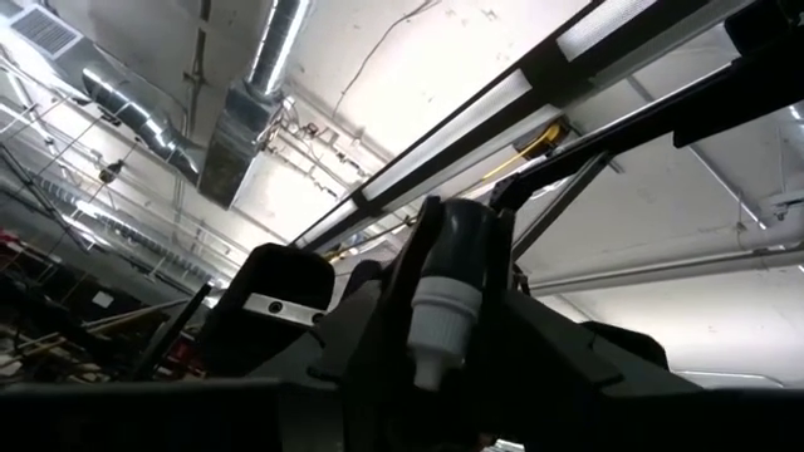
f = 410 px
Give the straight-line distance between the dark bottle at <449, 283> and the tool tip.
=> 0.6 inches
